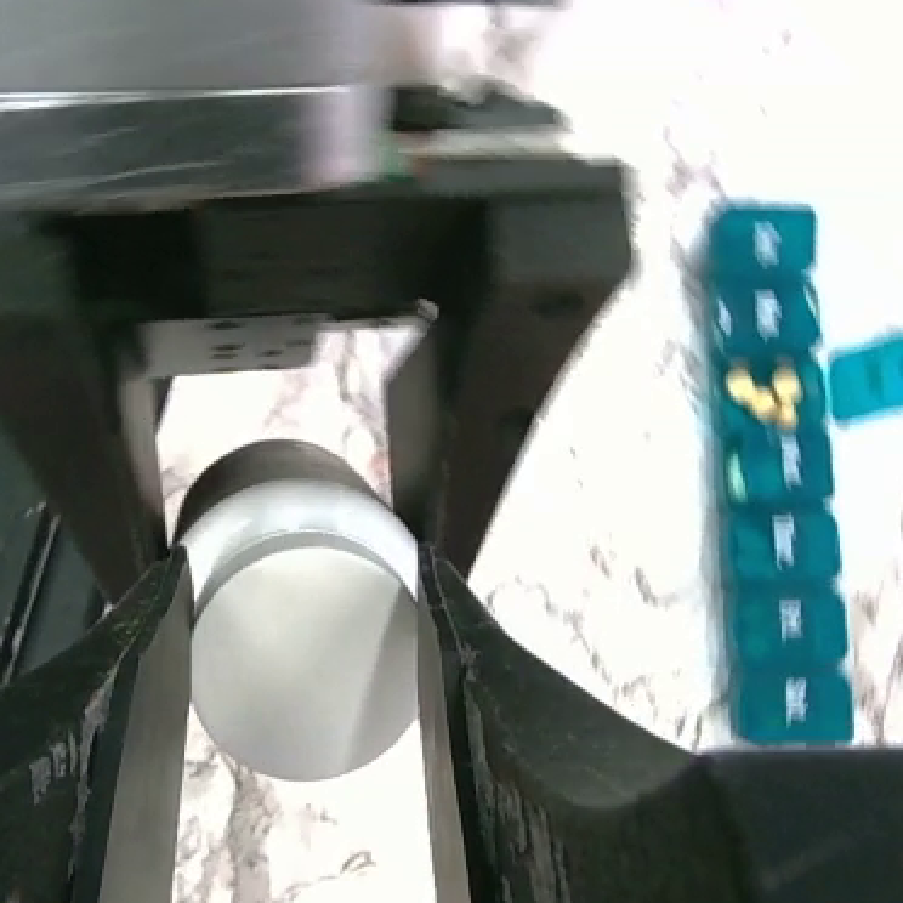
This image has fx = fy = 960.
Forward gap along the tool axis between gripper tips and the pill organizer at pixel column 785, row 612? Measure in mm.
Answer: About 94 mm along the axis.
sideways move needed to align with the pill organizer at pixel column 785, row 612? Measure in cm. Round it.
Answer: Maybe 16 cm to the right.
